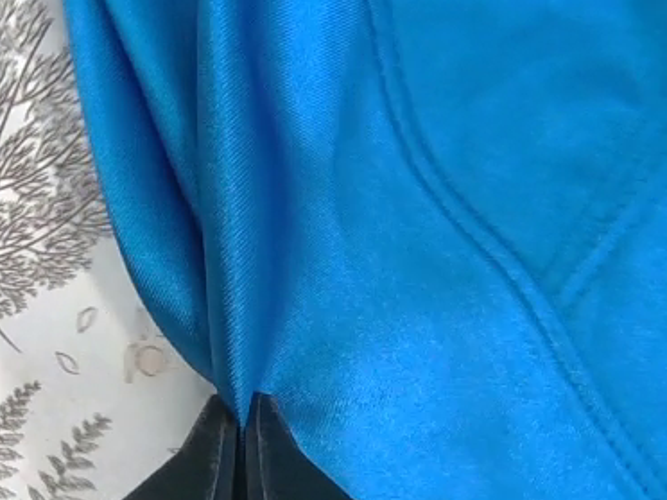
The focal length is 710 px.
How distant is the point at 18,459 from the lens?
16.9 cm

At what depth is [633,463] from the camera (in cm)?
18.2

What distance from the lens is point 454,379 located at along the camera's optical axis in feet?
0.573

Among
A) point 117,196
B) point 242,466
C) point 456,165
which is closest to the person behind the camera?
point 242,466

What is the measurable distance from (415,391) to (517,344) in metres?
0.027

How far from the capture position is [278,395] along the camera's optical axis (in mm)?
166

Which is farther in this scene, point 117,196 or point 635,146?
point 635,146

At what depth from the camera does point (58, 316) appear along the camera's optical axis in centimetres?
16.9

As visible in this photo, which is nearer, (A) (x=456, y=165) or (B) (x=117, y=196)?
(B) (x=117, y=196)

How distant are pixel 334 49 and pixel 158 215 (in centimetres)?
5.5

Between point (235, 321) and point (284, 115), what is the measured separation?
0.050m

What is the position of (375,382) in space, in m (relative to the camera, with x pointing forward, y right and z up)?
(0.172, 0.010, -0.032)

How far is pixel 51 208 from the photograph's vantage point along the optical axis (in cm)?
16.8

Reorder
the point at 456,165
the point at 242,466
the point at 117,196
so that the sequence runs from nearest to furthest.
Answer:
the point at 242,466
the point at 117,196
the point at 456,165

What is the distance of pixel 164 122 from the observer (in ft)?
0.517

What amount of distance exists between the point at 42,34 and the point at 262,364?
95 mm

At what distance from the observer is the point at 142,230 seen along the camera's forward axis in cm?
15.5

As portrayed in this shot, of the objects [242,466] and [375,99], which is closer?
[242,466]

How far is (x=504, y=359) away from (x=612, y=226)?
4.1 cm

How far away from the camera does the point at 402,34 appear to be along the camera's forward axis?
0.564ft

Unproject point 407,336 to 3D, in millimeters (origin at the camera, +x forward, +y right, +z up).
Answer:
(173, 18, -21)

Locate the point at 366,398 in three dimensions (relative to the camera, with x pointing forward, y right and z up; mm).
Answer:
(171, 8, -36)

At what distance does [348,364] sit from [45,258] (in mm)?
79
